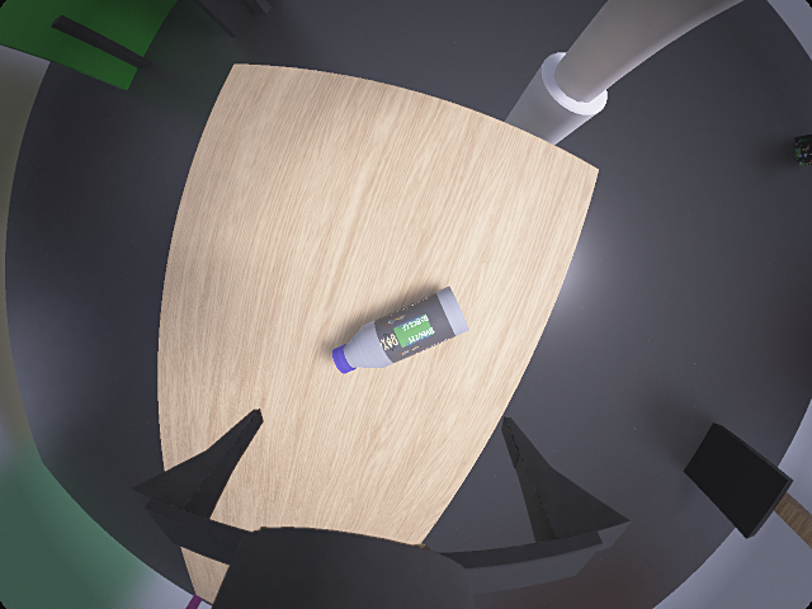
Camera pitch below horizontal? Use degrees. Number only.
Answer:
79
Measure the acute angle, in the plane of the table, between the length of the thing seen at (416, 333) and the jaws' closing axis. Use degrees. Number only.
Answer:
26
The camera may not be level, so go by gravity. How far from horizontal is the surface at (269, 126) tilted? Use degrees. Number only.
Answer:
0
